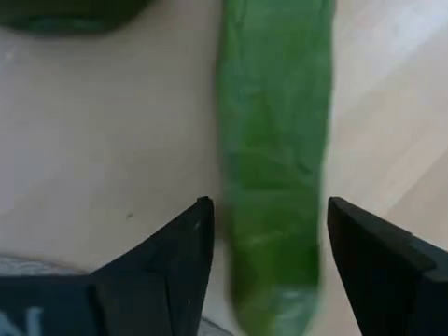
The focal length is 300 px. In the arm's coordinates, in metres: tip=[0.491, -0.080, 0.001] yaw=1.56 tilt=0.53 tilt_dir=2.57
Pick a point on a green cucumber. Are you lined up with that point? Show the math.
Green cucumber: pixel (273, 70)
Spot straight below the gripper: (264, 217)
Error right in the image ≈ -0.001 m
Error up in the image ≈ 0.051 m
Image right, in the arm's axes = (cos(yaw), sin(yaw)) = (cos(1.56), sin(1.56)) = (0.011, 1.000)
Image up, in the arm's axes = (-sin(yaw), cos(yaw)) = (-1.000, 0.011)
Move = error right × image right + error up × image up = -0.001 × (0.011, 1.000) + 0.051 × (-1.000, 0.011) = (-0.051, 0.000) m
Goal = tip + move = (0.491, -0.080) + (-0.051, 0.000) = (0.440, -0.080) m
Distance to move = √((-0.051)² + 0.000²) = 0.051 m
Lined up (within 0.02 m)? 0.051 ≥ 0.02, so no
